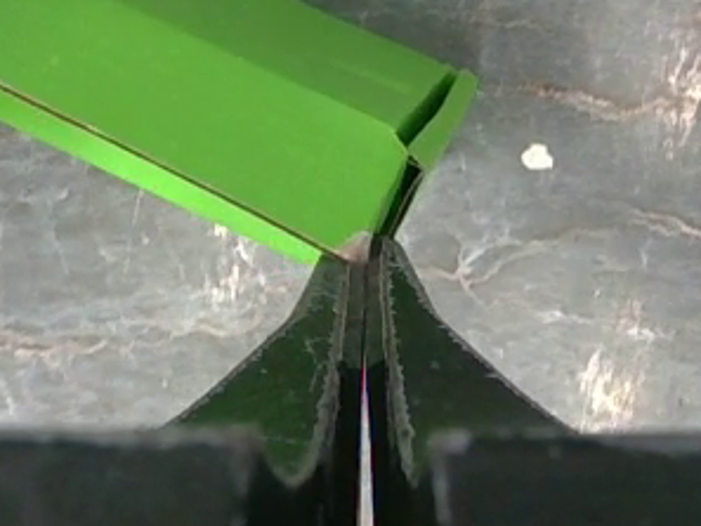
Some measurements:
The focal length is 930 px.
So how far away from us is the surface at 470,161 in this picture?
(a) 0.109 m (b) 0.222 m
b
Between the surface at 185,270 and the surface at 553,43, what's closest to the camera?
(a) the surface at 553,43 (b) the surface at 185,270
a
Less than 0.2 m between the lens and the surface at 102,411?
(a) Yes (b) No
b
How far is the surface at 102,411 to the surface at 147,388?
0.017 m.
